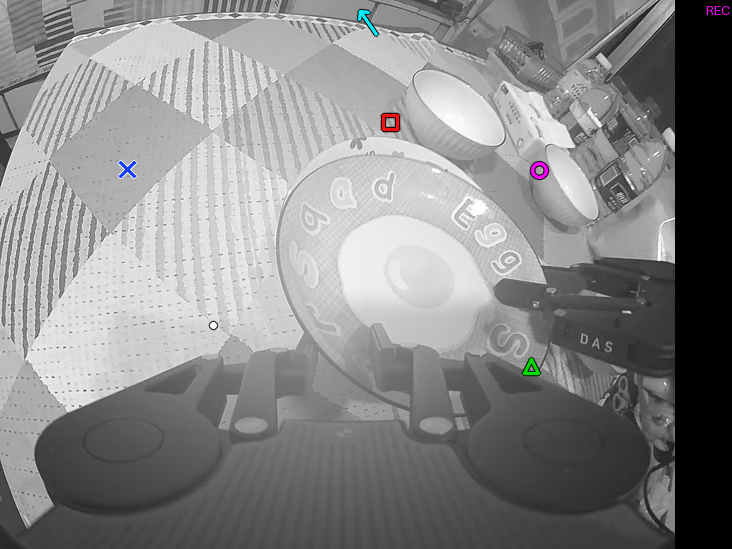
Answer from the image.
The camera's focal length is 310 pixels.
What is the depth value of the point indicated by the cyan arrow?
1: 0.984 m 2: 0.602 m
1
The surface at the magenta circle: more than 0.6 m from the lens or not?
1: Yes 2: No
2
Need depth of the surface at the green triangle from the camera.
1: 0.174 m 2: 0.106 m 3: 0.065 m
1
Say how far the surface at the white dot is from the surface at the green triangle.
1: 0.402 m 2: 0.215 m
2
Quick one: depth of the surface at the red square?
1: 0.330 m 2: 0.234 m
1
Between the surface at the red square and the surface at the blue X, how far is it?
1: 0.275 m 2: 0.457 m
1
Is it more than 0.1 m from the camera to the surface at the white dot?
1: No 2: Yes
2
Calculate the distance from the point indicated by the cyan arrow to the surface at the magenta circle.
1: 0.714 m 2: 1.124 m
2
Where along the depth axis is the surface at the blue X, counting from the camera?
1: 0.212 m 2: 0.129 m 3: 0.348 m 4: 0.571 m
1
